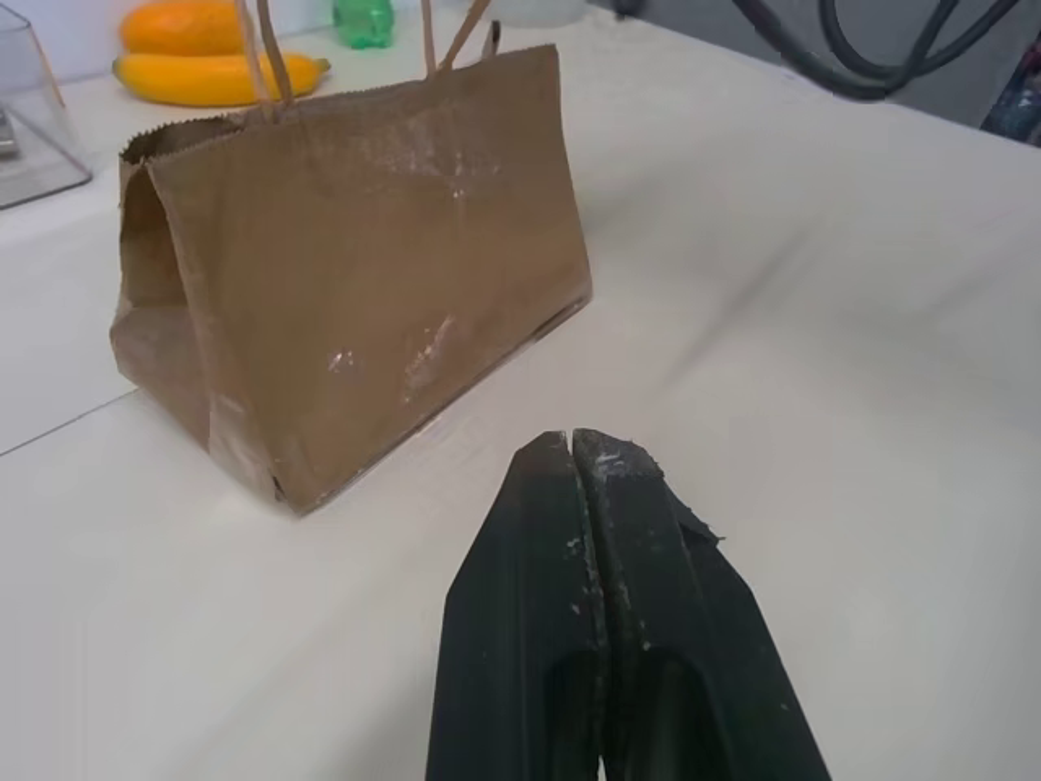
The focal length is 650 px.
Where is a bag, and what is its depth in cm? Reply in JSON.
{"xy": [358, 246], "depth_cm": 24.3}
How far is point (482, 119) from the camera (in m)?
0.28
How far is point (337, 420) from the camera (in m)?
0.25
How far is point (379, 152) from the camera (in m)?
0.24
